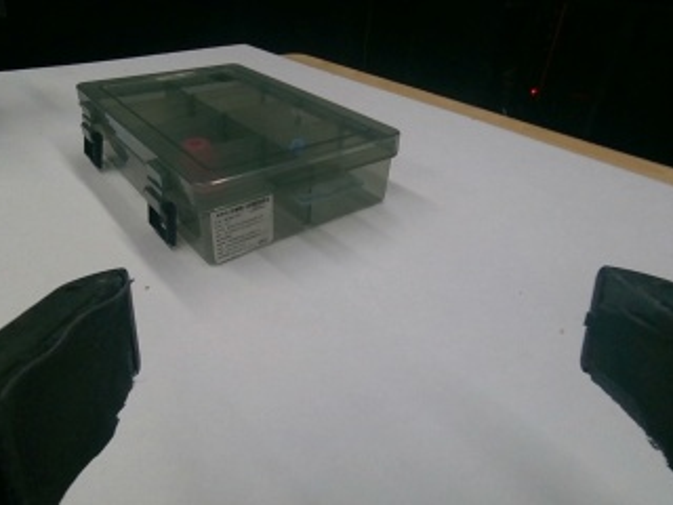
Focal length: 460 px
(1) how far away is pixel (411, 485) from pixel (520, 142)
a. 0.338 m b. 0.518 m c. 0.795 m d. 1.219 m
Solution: a.
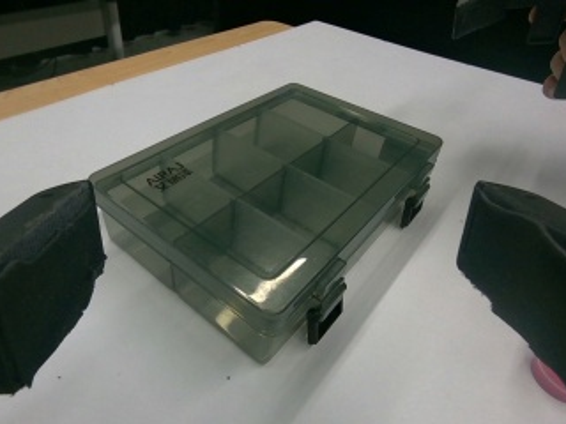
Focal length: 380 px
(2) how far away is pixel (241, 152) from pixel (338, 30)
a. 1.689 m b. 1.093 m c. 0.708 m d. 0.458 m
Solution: d.
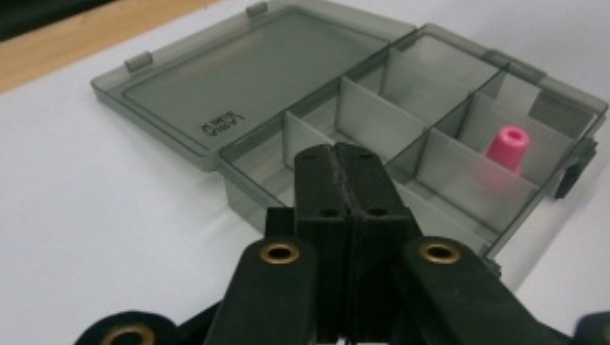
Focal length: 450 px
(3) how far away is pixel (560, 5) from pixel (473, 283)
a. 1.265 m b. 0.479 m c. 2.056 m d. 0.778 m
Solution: b.
